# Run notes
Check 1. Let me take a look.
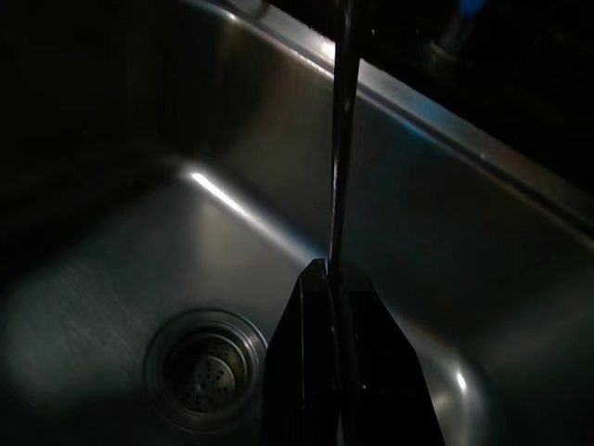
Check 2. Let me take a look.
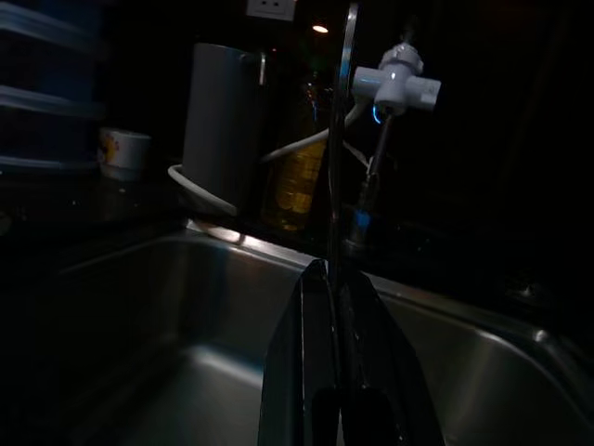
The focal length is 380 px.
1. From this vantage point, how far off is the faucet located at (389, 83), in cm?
Maybe 34.9 centimeters.
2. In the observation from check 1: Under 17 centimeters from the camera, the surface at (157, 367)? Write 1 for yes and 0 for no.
0
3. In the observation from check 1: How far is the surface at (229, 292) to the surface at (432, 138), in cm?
approx 23.1 centimeters
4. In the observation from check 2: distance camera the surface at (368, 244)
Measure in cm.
Its depth is about 54.4 centimeters.
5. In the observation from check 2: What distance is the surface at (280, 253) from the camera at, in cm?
The surface at (280, 253) sits about 52.0 centimeters away.
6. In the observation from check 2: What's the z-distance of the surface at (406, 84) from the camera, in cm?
Approximately 34.6 centimeters.
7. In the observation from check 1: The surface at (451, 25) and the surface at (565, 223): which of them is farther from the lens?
The surface at (451, 25) is farther.
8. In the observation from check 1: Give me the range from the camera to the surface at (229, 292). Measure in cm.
36.6 centimeters.
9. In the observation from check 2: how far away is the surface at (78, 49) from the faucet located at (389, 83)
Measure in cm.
About 47.0 centimeters.
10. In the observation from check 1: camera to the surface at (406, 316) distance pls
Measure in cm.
Its depth is about 36.8 centimeters.
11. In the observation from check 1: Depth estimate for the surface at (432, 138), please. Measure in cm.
It's 28.4 centimeters away.
